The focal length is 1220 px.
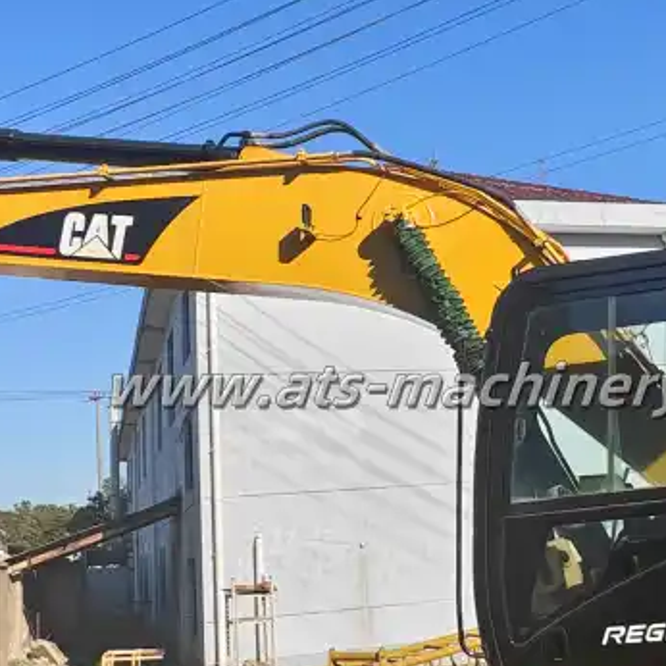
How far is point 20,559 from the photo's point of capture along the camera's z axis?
2649 centimetres

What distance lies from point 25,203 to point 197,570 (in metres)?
13.6

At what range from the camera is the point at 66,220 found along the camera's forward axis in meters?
6.91

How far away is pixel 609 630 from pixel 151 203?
3513mm

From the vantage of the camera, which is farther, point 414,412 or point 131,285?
point 414,412

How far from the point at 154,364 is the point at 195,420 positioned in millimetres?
12244

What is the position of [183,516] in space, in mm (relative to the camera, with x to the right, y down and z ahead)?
(-2638, 3298, 22297)

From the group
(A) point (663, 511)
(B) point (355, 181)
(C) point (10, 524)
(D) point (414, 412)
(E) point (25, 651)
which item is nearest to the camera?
(A) point (663, 511)

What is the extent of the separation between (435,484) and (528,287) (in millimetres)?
14935

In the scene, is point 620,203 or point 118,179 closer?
point 118,179

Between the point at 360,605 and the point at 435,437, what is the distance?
2.97 m

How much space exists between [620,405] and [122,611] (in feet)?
105

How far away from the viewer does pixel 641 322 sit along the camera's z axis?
5016mm

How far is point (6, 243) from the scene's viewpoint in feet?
22.9

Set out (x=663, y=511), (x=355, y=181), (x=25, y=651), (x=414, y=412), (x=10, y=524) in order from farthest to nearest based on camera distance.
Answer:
1. (x=10, y=524)
2. (x=25, y=651)
3. (x=414, y=412)
4. (x=355, y=181)
5. (x=663, y=511)

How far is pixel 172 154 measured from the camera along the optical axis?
698 cm

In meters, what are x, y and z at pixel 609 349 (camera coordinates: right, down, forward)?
(1.17, 0.07, 5.06)

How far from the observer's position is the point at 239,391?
18.9m

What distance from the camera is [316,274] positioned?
21.8 feet

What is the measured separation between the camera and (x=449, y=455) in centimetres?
2014

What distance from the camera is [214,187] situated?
679 centimetres

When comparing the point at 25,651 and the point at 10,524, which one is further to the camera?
the point at 10,524

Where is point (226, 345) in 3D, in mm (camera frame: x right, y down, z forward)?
(-1680, 200, 19807)
